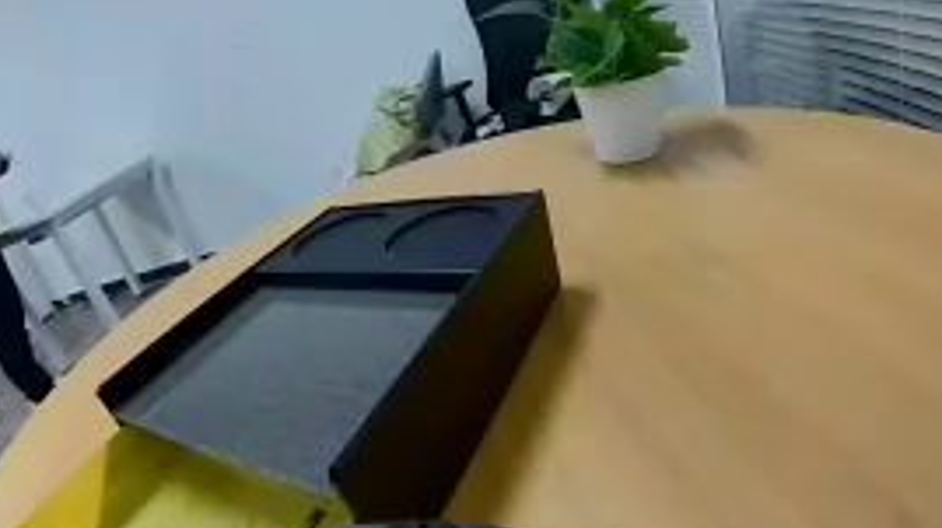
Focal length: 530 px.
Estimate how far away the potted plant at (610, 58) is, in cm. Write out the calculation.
True size: about 11.6 cm
Edge pixels: (571, 83), (669, 21)
Size in the image = sqrt((669 - 571)^2 + (83 - 21)^2) = 116 px
Distance from the camera = focal length * true size / size in the image = 530 * 11.6 / 116 = 53.0 cm
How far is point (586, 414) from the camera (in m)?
0.28
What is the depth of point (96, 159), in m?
2.73
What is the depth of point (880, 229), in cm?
33.1
